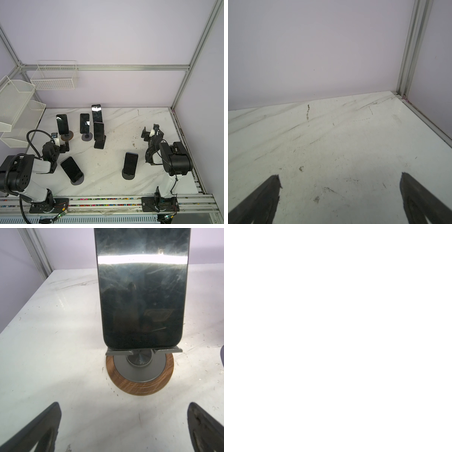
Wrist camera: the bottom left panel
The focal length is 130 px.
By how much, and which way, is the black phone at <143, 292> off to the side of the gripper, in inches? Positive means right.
0.6
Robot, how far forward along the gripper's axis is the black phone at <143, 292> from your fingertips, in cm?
4.7
